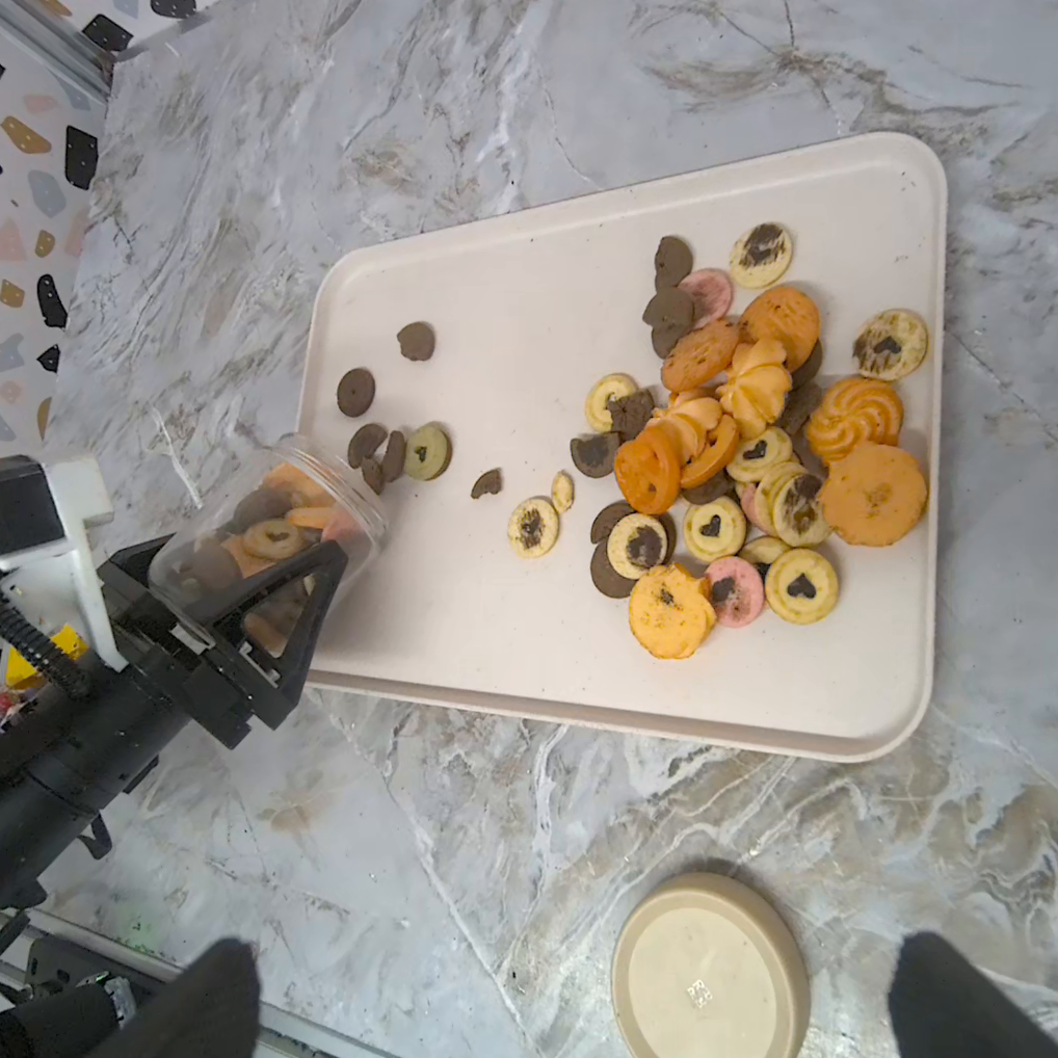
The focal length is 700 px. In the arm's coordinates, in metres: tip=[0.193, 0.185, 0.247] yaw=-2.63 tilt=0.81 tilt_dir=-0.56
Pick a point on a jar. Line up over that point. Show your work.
Jar: pixel (275, 530)
Spot straight below the gripper: (827, 823)
Gap right in the picture ≈ -0.253 m
Gap up in the picture ≈ 0.129 m
Picture right, in the arm's axes = (cos(yaw), sin(yaw)) = (cos(-2.63), sin(-2.63)) = (-0.872, -0.490)
Picture up, in the arm's axes = (-sin(yaw), cos(yaw)) = (0.490, -0.872)
Move = gap right * picture right + gap up * picture up = -0.253 * (-0.872, -0.490) + 0.129 * (0.490, -0.872) = (0.284, 0.011) m
Goal = tip + move = (0.193, 0.185) + (0.284, 0.011) = (0.477, 0.196) m
Distance to move = sqrt(0.284^2 + 0.011^2) = 0.284 m
Lined up before moving (within 0.02 m)? 0.284 >= 0.02, so no
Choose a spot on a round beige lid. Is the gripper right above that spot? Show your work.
Round beige lid: pixel (709, 993)
Spot straight below the gripper: (827, 823)
Gap right in the picture ≈ -0.048 m
Gap up in the picture ≈ -0.063 m
Picture right, in the arm's axes = (cos(yaw), sin(yaw)) = (cos(-2.63), sin(-2.63)) = (-0.872, -0.490)
Picture up, in the arm's axes = (-sin(yaw), cos(yaw)) = (0.490, -0.872)
Move = gap right * picture right + gap up * picture up = -0.048 * (-0.872, -0.490) + (-0.063) * (0.490, -0.872) = (0.011, 0.078) m
Goal = tip + move = (0.193, 0.185) + (0.011, 0.078) = (0.204, 0.263) m
Distance to move = sqrt(0.011^2 + 0.078^2) = 0.079 m
Lined up (within 0.02 m)? 0.079 >= 0.02, so no
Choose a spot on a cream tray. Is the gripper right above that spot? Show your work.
Cream tray: pixel (514, 625)
Spot straight below the gripper: (827, 823)
Gap right in the picture ≈ -0.153 m
Gap up in the picture ≈ 0.088 m
Picture right, in the arm's axes = (cos(yaw), sin(yaw)) = (cos(-2.63), sin(-2.63)) = (-0.872, -0.490)
Picture up, in the arm's axes = (-sin(yaw), cos(yaw)) = (0.490, -0.872)
Move = gap right * picture right + gap up * picture up = -0.153 * (-0.872, -0.490) + 0.088 * (0.490, -0.872) = (0.177, -0.002) m
Goal = tip + move = (0.193, 0.185) + (0.177, -0.002) = (0.370, 0.183) m
Distance to move = sqrt(0.177^2 + (-0.002)^2) = 0.177 m
Lined up (within 0.02 m)? 0.177 >= 0.02, so no
